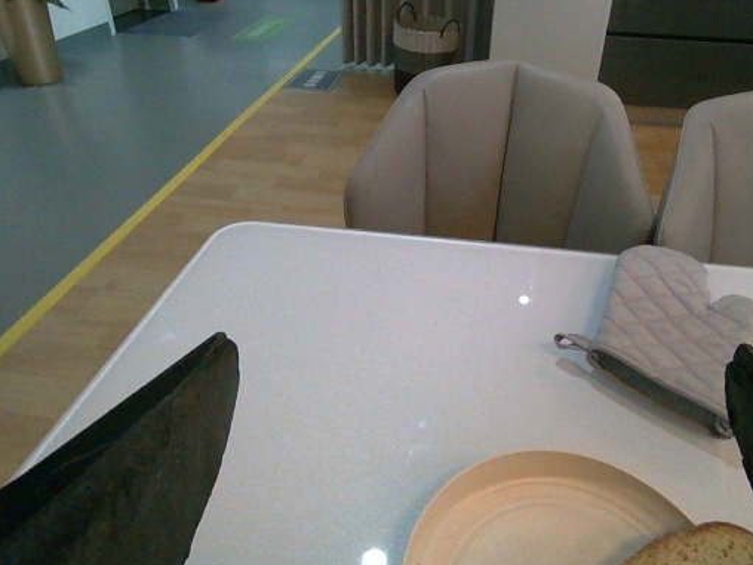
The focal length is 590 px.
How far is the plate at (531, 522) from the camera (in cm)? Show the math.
Physical size: about 19.3 cm
Edge pixels: (420, 516), (685, 516)
Apparent size = 685 - 420 = 265 px
Distance = focal length * physical size / apparent size = 590 * 19.3 / 265 = 43.0 cm
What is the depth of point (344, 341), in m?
0.630
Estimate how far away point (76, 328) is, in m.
1.681
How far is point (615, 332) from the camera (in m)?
0.590
